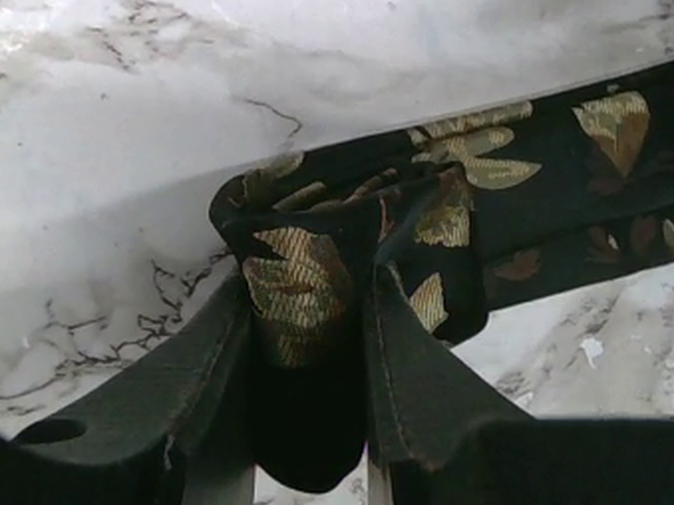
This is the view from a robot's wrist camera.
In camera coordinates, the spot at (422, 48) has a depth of 19 cm.
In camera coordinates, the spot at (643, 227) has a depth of 21 cm.
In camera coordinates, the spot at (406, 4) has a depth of 19 cm.
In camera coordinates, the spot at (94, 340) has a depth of 18 cm.
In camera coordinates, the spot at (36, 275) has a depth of 18 cm.
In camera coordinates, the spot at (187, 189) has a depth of 18 cm.
